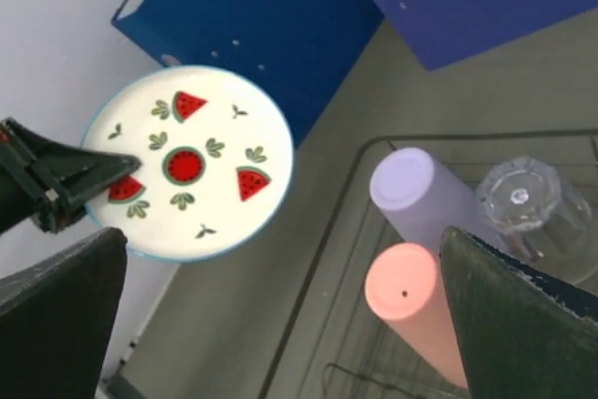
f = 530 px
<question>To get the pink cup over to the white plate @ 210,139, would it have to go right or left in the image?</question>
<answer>Left.</answer>
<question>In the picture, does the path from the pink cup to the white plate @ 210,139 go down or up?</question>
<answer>Up.</answer>
